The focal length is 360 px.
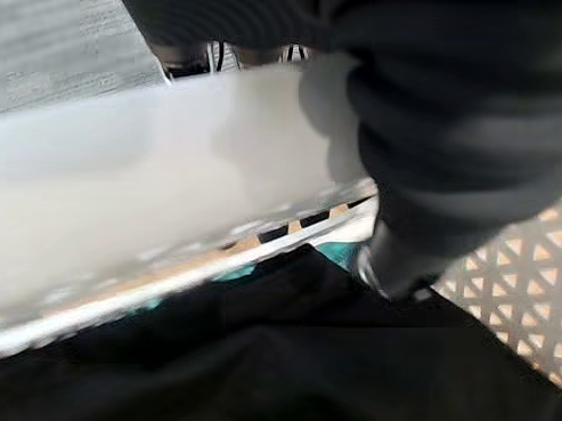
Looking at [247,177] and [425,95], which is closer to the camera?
[425,95]

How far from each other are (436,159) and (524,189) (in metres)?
0.017

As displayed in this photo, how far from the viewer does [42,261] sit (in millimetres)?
74

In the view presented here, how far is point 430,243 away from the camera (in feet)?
0.278

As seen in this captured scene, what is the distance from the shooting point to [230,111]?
73 mm

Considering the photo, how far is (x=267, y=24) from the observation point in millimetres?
73

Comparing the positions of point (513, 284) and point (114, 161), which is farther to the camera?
point (513, 284)

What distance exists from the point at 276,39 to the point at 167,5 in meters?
0.022

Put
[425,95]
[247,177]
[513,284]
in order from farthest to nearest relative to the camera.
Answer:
[513,284] > [247,177] > [425,95]

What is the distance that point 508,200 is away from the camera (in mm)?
64

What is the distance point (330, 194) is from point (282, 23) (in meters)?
0.042

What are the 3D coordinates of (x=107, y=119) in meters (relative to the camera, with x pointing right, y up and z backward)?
(-0.031, 0.017, -0.068)

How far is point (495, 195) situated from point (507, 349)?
0.154m

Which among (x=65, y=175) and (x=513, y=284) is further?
(x=513, y=284)

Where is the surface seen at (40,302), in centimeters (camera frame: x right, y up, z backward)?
(-5.6, -2.2, -8.8)

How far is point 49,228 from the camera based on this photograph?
71mm

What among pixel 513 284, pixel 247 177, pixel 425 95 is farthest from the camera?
pixel 513 284

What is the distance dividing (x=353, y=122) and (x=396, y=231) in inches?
1.16

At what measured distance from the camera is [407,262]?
0.098 meters

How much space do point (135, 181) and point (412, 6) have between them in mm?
56

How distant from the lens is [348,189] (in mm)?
96

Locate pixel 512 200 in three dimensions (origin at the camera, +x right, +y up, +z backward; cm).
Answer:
(4.3, 0.2, -6.4)

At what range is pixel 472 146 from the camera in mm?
56
